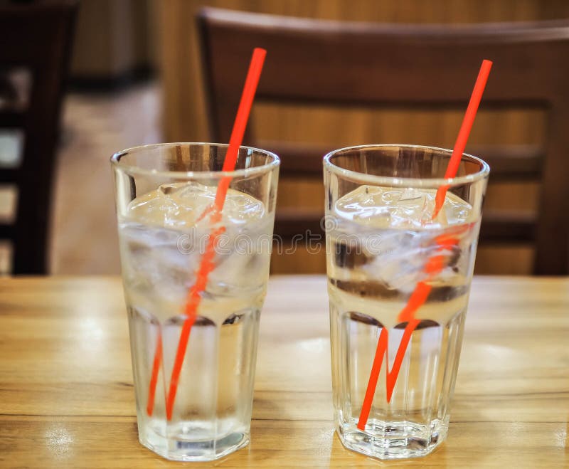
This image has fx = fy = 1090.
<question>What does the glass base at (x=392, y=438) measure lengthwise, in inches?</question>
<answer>2.2 inches</answer>
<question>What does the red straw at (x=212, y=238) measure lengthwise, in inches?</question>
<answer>7.8 inches</answer>
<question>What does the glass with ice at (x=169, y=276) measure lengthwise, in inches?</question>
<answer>6.5 inches</answer>
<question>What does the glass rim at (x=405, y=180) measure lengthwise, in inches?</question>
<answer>3.2 inches</answer>
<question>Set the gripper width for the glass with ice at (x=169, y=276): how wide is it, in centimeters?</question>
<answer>7.4 centimeters</answer>
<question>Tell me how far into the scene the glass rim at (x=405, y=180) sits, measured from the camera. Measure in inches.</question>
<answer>20.8 inches</answer>
